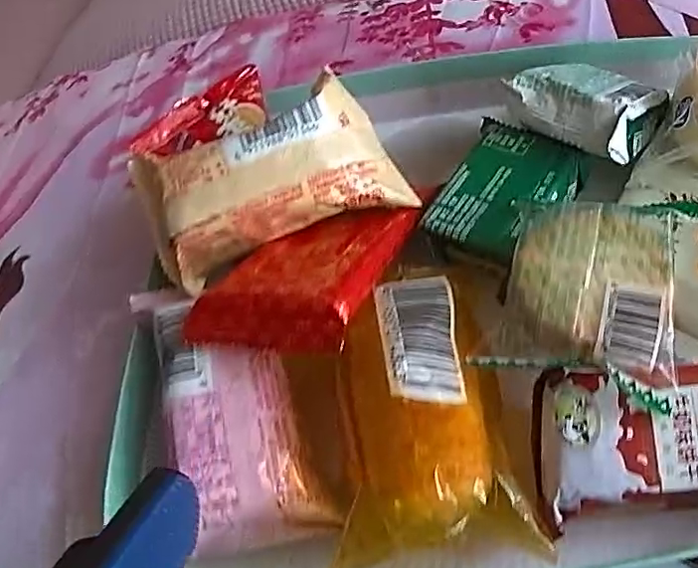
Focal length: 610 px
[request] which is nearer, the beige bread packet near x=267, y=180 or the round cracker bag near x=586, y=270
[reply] I'd say the round cracker bag.
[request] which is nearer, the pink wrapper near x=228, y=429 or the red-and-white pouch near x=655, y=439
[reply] I'd say the red-and-white pouch.
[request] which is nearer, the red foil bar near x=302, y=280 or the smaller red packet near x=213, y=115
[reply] I'd say the red foil bar.
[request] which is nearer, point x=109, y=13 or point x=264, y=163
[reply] I'd say point x=264, y=163.
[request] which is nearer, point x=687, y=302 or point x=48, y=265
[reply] I'd say point x=687, y=302.
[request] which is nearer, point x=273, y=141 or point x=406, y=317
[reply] I'd say point x=406, y=317.
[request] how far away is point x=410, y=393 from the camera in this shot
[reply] Estimated at 165 mm.
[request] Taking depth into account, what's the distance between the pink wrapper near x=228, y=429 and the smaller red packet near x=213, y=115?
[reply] That's roughly 139 mm.
